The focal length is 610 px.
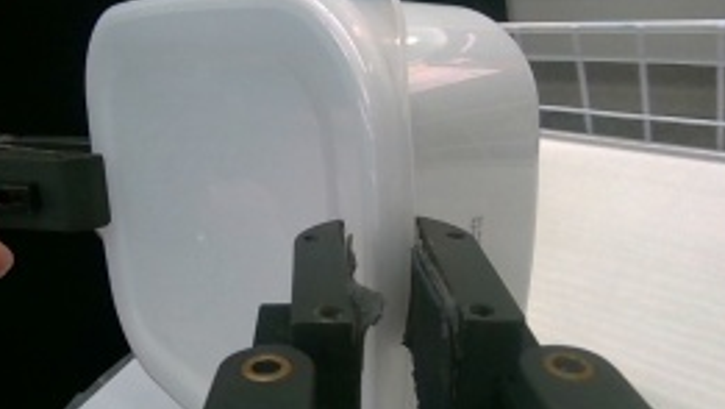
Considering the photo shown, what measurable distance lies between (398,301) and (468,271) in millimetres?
37

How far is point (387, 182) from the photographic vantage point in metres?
0.11

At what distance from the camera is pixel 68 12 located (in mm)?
1049

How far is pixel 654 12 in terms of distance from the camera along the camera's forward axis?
1.69 meters

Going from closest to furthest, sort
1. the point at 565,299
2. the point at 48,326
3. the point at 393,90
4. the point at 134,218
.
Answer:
the point at 393,90
the point at 134,218
the point at 565,299
the point at 48,326

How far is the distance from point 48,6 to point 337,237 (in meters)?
1.12

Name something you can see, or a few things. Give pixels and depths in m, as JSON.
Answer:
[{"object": "container", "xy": [268, 207], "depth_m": 0.157}]

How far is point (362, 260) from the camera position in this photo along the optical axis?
0.12 m

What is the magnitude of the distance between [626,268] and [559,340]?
82 millimetres

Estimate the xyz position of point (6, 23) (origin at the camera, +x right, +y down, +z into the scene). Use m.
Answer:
(-0.592, -0.300, 0.981)

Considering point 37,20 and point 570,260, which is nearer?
point 570,260

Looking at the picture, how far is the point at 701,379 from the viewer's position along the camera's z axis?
0.37m

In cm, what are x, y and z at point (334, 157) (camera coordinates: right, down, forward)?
(-0.6, -1.0, 12.4)

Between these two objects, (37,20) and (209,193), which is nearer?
(209,193)

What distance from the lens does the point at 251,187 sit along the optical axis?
0.16 metres

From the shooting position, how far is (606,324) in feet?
1.40

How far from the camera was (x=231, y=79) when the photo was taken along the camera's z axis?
0.498ft

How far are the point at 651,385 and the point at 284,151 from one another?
1.093 feet
